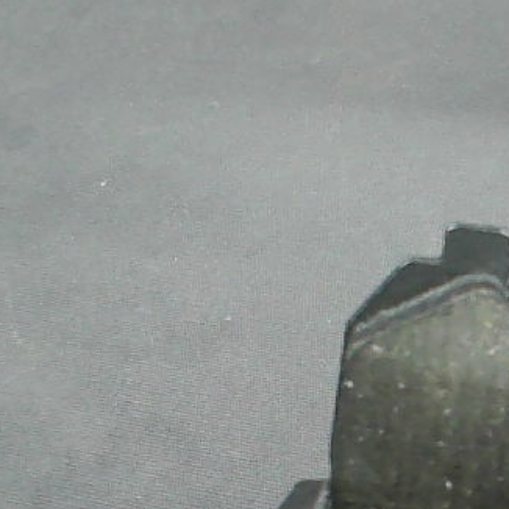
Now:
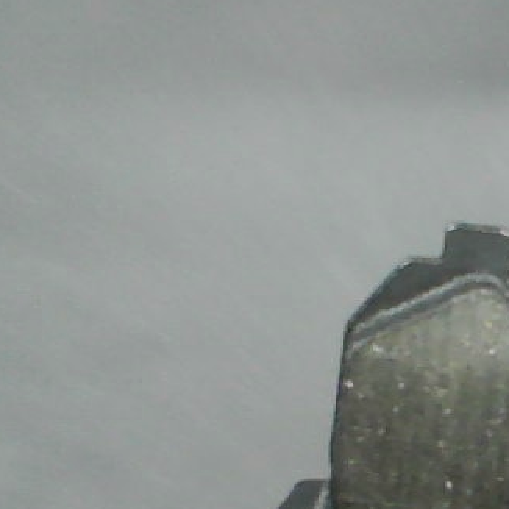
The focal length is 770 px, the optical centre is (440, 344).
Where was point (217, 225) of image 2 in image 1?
[274, 226]
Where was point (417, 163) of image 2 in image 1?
[463, 177]
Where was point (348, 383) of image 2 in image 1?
moved
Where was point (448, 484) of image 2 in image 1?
on the gripper
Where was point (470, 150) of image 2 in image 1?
out of view
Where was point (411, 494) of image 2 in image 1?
on the gripper
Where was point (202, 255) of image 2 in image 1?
[258, 252]
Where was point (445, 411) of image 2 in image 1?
moved
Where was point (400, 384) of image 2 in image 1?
moved
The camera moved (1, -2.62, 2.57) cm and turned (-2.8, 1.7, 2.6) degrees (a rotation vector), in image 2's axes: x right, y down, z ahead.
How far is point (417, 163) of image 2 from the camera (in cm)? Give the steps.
In image 1: (463, 177)
Lens distortion: small
Corrected for the turn = (463, 177) rotated by (2.8, -1.7, -2.6) degrees = (432, 137)
Parallax in y = 137 − 163 = -26 px
Pixels from centre = 137 − 344 = -207 px
Depth = (focal length × move down − pixels from centre × move ahead) / parallax = (770 × (-2.62) − (-207) × 2.57) / (-26) = (-2017.4 − (-531.99)) / (-26) = -1485.41 / (-26) = 57.1 cm
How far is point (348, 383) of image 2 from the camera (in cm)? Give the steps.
In image 1: it moved, so can't triangulate
Depth by eye ≈ 12.4 cm
